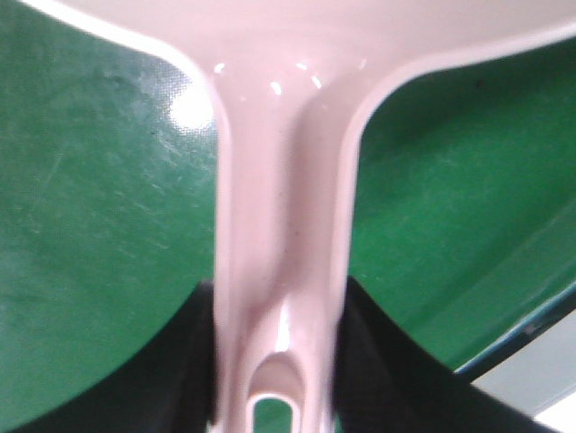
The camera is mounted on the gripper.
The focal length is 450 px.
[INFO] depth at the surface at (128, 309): 25cm.
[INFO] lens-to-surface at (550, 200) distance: 19cm.
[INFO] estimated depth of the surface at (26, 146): 19cm.
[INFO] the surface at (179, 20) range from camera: 13cm.
